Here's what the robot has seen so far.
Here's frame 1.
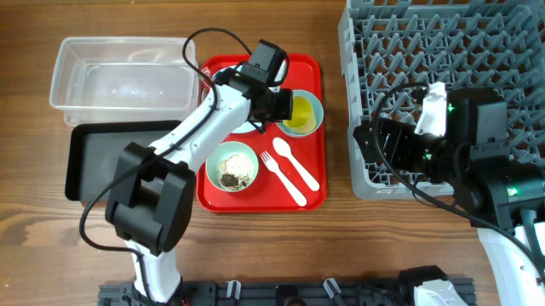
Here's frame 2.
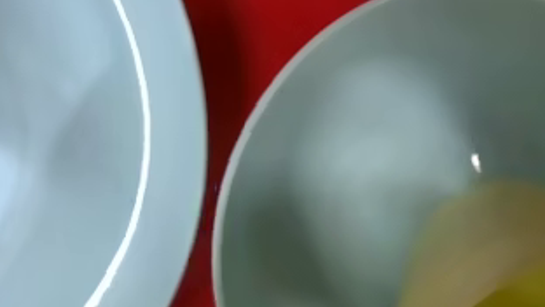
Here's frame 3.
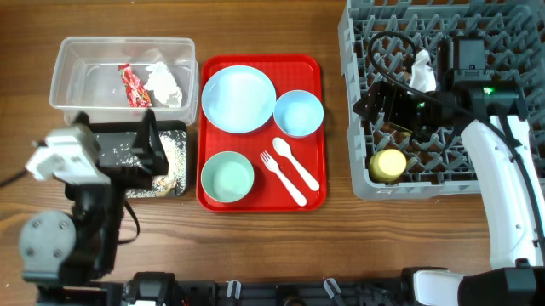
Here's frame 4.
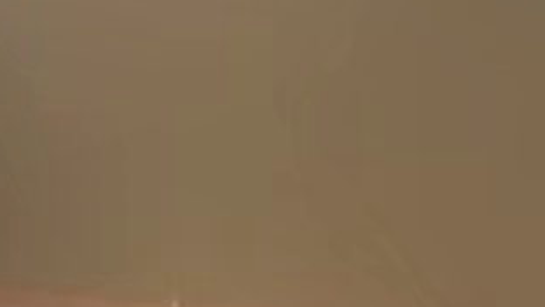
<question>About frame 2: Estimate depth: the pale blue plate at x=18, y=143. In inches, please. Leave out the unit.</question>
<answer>5.9</answer>
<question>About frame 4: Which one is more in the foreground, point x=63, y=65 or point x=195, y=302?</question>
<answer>point x=63, y=65</answer>
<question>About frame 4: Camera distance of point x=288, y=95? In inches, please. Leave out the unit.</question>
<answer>24.3</answer>
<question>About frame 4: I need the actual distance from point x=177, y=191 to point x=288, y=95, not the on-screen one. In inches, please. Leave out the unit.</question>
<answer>6.9</answer>
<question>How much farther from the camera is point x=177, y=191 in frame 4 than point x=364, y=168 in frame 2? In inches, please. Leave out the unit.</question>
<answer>20.7</answer>
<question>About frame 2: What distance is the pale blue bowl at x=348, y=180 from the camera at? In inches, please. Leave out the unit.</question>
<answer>6.1</answer>
